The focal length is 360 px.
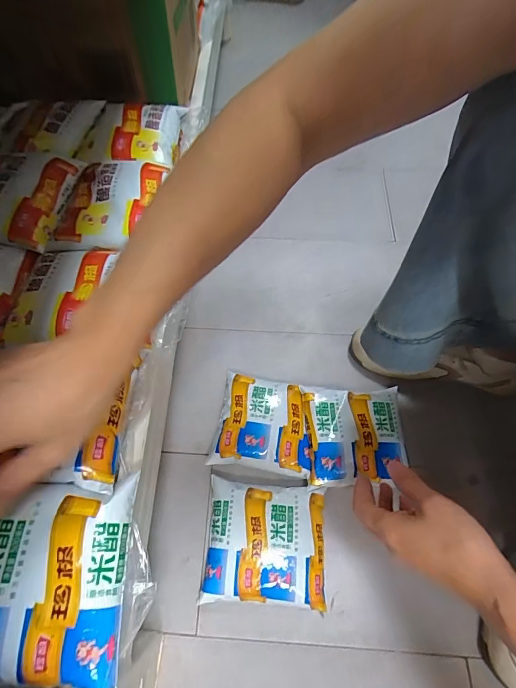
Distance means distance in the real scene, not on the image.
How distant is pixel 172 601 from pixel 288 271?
51.1 centimetres

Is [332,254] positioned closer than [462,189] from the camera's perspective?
No

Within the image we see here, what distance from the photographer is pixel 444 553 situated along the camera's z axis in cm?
28.0

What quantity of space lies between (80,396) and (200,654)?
0.358 metres

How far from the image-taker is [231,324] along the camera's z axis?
590 millimetres

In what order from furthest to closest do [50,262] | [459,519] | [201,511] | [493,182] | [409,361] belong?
[201,511] > [409,361] > [50,262] > [459,519] > [493,182]

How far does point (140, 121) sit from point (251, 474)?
473 millimetres

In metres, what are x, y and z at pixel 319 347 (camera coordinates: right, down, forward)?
(0.096, 0.006, 0.580)

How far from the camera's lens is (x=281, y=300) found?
625 mm

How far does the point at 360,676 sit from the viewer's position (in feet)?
1.266

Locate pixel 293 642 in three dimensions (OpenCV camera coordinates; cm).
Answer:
(4.0, 33.7, 39.7)

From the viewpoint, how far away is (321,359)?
0.569 meters

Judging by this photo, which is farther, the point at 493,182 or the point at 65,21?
the point at 65,21

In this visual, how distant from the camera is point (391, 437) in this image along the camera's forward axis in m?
0.478

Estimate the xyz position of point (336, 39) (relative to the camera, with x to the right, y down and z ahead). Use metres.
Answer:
(0.045, -0.175, 0.221)

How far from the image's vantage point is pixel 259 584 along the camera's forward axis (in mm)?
398

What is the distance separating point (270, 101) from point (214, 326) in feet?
1.243

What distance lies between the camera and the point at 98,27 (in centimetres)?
39.3

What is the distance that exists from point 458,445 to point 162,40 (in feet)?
2.166

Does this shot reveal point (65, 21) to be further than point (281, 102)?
Yes

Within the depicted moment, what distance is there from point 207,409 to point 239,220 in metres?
0.323

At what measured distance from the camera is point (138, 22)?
399 mm

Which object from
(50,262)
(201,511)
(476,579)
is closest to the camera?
(476,579)
